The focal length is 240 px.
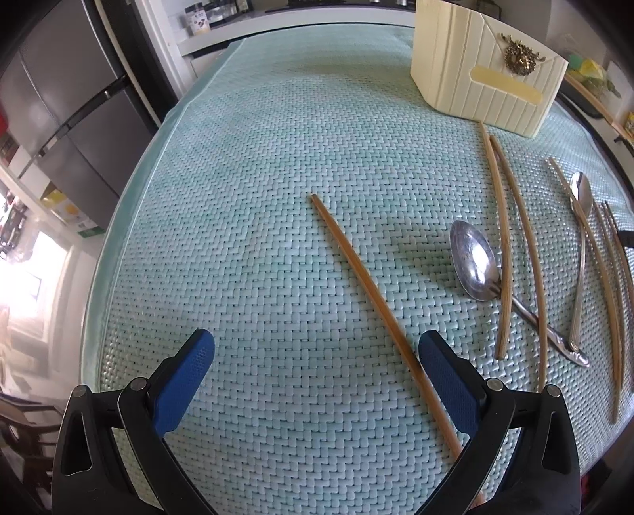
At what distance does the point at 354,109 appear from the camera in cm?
20.4

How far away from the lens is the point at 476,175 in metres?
0.16

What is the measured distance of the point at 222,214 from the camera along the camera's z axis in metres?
0.16

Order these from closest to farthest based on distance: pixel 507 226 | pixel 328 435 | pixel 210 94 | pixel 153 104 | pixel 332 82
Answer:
pixel 328 435, pixel 507 226, pixel 332 82, pixel 210 94, pixel 153 104

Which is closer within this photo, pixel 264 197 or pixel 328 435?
pixel 328 435

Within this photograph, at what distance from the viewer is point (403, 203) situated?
15.2cm

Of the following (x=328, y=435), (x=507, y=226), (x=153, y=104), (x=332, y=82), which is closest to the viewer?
(x=328, y=435)

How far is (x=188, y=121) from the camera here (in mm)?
233

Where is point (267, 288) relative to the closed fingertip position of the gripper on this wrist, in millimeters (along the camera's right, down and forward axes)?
(-26, -21, 6)

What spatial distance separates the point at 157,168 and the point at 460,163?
286 millimetres

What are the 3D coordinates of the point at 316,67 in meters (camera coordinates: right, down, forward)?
(0.002, -0.275, 0.264)

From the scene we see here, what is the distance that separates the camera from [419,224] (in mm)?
144

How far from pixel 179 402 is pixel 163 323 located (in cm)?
7.9

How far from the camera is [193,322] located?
0.13 m

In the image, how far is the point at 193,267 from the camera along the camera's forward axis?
0.15 metres

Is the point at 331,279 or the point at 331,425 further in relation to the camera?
the point at 331,279

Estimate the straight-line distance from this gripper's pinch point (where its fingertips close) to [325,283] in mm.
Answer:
25

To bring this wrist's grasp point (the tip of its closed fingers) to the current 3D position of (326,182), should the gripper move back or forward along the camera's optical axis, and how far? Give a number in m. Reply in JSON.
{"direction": "forward", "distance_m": 0.035}

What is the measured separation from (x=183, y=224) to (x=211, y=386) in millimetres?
117

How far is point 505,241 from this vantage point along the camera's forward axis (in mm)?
124

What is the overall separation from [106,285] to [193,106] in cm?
25.0

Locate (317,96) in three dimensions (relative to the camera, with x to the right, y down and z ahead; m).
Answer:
(0.002, -0.179, 0.221)

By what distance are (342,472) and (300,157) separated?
210mm

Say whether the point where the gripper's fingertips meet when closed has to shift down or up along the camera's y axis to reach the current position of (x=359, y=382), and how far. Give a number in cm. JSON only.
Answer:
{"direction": "down", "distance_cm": 2.4}

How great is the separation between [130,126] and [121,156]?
0.17 meters

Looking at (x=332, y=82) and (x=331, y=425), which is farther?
(x=332, y=82)

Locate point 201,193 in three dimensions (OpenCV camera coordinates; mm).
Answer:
(-90, -55, 176)
